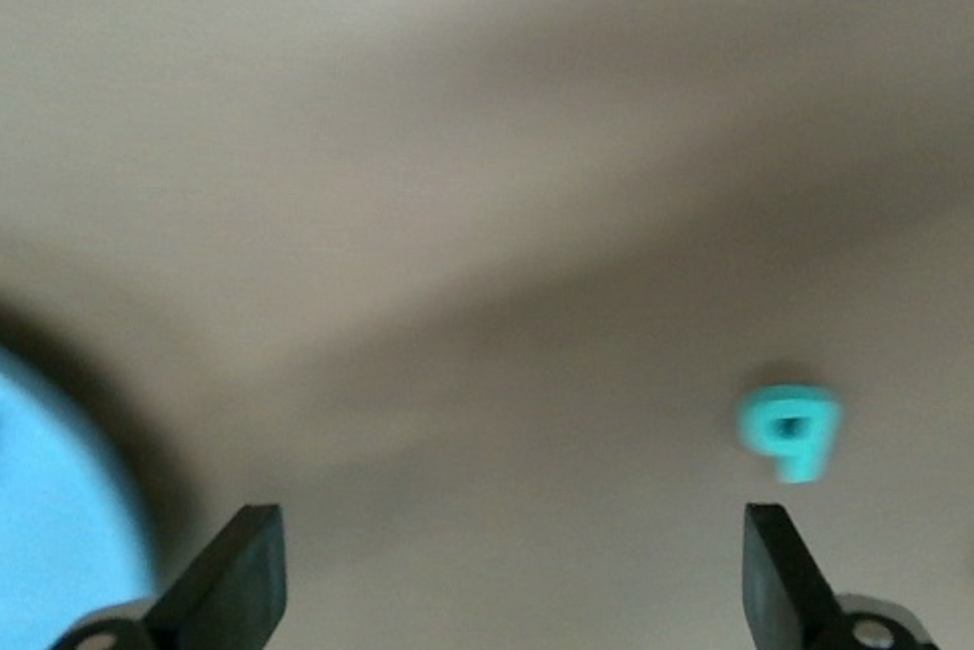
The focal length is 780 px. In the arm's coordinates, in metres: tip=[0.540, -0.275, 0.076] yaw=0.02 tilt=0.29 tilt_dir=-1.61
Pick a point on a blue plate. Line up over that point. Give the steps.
Blue plate: at (17, 522)
Spot straight below the gripper: (535, 328)
Gap right in the image ≈ -0.173 m
Gap up in the image ≈ -0.064 m
Image right, in the arm's axes = (cos(yaw), sin(yaw)) = (cos(0.02), sin(0.02)) = (1.000, 0.020)
Image up, in the arm's axes = (-sin(yaw), cos(yaw)) = (-0.020, 1.000)
Move = gap right × image right + gap up × image up = -0.173 × (1.000, 0.020) + (-0.064) × (-0.020, 1.000) = (-0.172, -0.067) m
Goal = tip + move = (0.540, -0.275) + (-0.172, -0.067) = (0.368, -0.342) m
Distance to move = √((-0.172)² + (-0.067)²) = 0.185 m
Lined up to begin with (within 0.02 m)? 0.185 ≥ 0.02, so no
